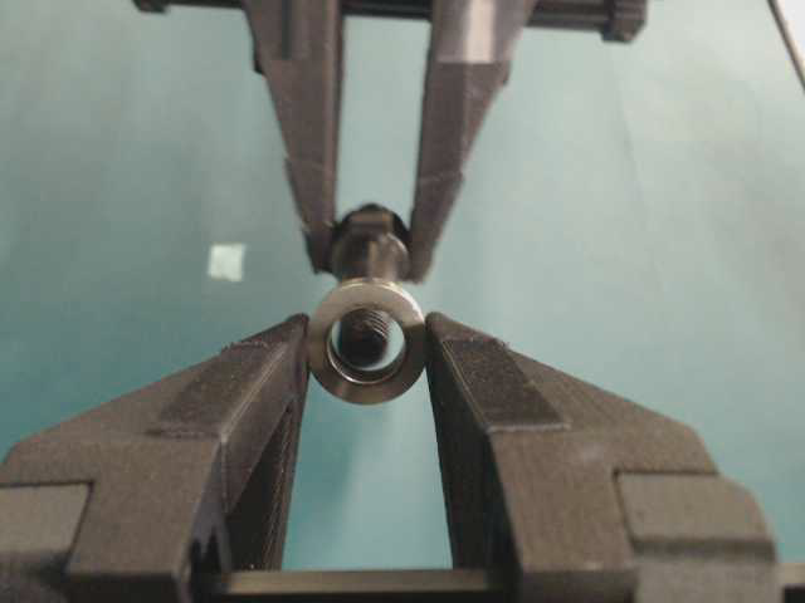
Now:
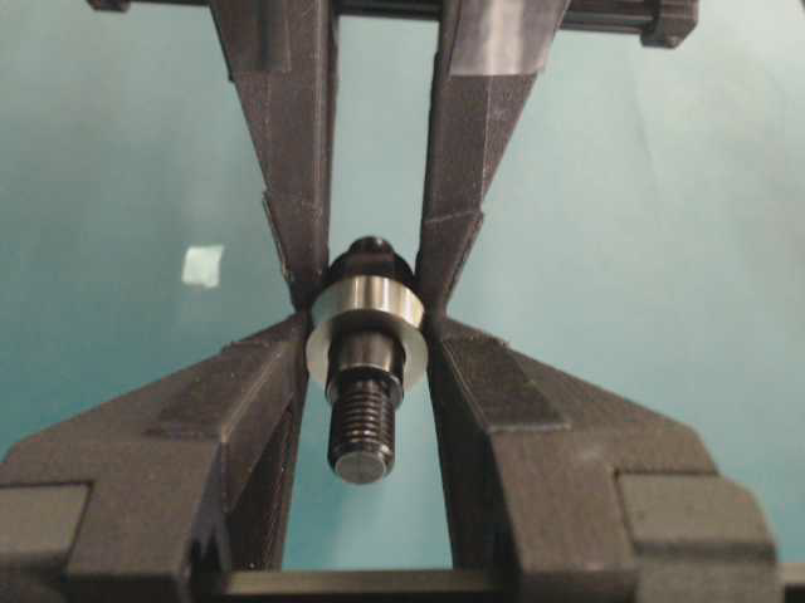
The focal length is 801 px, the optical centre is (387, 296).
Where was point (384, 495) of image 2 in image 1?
[393, 463]
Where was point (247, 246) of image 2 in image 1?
[264, 244]
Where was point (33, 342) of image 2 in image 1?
[73, 327]
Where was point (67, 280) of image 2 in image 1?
[102, 273]
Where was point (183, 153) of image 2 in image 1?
[204, 162]
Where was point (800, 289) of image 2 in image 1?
[777, 281]
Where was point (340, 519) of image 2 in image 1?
[354, 484]
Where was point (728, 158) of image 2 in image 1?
[707, 164]
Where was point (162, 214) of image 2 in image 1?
[187, 215]
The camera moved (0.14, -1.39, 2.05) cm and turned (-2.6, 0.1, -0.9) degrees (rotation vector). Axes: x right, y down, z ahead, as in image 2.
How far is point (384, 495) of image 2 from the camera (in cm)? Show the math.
In image 1: (393, 463)
Lens distortion: small
With the camera's turn undone = (393, 463) rotated by (2.6, -0.1, 0.9) degrees = (389, 425)
Parallax in y = 425 - 495 = -70 px
Pixels from centre = 425 - 296 = 129 px
Depth = (focal length * move down - pixels from centre * move ahead) / parallax = (801 * (-1.39) - 129 * 2.05) / (-70) = (-1113.39 - 264.45) / (-70) = -1377.84 / (-70) = 19.7 cm
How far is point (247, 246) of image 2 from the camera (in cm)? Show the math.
In image 1: (264, 244)
Lens distortion: small
With the camera's turn undone = (264, 244) rotated by (2.6, -0.1, 0.9) degrees = (263, 205)
Parallax in y = 205 - 246 = -41 px
Pixels from centre = 205 - 296 = -91 px
Depth = (focal length * move down - pixels from centre * move ahead) / parallax = (801 * (-1.39) - (-91) * 2.05) / (-41) = (-1113.39 - (-186.55)) / (-41) = -926.84 / (-41) = 22.6 cm
